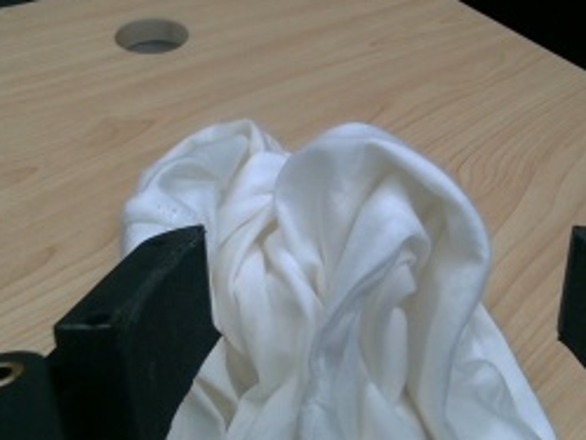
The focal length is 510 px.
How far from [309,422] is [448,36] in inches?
14.05

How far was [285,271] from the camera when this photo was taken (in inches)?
6.40

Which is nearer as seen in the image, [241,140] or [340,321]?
[340,321]

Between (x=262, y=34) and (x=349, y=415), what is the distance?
317 millimetres

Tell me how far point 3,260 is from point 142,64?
165 mm

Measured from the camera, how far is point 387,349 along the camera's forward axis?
140mm

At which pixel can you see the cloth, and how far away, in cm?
[344,302], 12.8 cm

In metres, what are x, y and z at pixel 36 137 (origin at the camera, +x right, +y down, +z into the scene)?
(-0.138, -0.045, 0.288)

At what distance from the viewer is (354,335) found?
134 mm

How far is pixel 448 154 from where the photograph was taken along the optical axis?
298mm

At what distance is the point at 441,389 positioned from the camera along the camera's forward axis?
0.139 meters

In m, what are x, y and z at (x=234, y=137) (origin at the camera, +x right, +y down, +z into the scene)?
(-0.023, -0.033, 0.210)

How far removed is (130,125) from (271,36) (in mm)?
136

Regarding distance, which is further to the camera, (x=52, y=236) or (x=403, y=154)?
(x=52, y=236)

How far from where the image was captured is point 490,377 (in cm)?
17.6

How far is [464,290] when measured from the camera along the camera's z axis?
0.138 m

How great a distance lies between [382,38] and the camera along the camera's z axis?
1.268ft

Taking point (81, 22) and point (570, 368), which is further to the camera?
point (81, 22)
